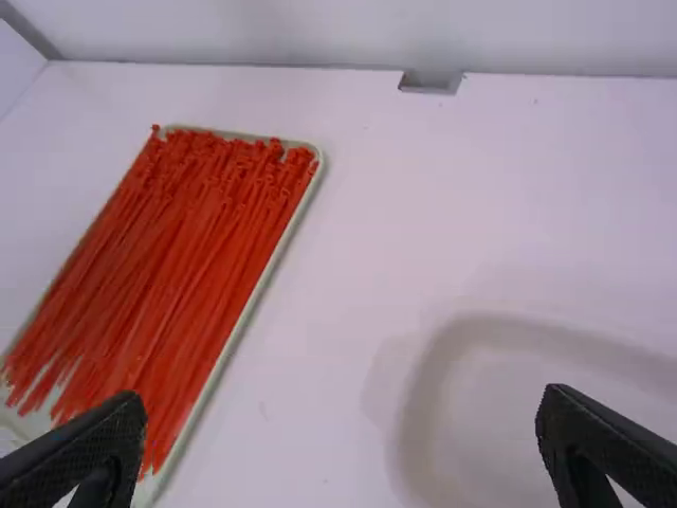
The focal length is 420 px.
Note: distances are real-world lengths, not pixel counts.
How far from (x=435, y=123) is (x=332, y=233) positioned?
15.1 cm

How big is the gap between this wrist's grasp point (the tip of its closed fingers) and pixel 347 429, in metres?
0.23

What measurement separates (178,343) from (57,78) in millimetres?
628

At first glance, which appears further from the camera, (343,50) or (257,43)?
(257,43)

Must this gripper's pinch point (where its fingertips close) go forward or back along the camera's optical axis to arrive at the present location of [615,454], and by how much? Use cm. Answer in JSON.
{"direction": "back", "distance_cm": 2.6}

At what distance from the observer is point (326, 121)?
0.46 m

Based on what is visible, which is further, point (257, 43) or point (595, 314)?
point (257, 43)

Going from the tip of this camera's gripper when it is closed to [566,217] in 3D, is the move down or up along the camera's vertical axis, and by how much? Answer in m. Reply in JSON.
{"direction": "up", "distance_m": 0.067}

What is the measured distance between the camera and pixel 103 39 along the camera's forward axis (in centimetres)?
67.9

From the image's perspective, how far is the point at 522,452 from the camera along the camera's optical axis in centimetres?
26.3

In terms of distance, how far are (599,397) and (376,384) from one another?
0.15m

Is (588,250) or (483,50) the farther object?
(483,50)

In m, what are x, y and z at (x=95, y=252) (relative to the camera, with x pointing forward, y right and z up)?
(0.470, -0.278, 0.007)

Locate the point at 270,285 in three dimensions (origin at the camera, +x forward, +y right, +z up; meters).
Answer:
(0.385, -0.064, -0.024)

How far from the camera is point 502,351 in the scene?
29.1cm

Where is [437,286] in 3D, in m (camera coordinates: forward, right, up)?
(0.334, 0.078, -0.022)

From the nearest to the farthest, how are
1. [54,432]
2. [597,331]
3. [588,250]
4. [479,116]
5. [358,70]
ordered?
[54,432] < [597,331] < [588,250] < [479,116] < [358,70]

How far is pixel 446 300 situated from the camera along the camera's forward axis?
0.33 metres

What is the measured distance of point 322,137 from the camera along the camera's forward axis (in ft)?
1.48

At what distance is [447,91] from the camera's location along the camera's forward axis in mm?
424

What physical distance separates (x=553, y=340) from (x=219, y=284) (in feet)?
0.93

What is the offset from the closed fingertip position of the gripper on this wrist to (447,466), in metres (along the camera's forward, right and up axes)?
(0.176, 0.070, -0.101)

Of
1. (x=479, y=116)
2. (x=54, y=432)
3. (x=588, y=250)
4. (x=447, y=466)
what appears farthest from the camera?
(x=479, y=116)

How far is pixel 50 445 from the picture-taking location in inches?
2.67

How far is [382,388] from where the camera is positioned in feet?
1.02

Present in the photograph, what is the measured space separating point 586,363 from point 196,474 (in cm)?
30.0

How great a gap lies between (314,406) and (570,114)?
1.095 feet
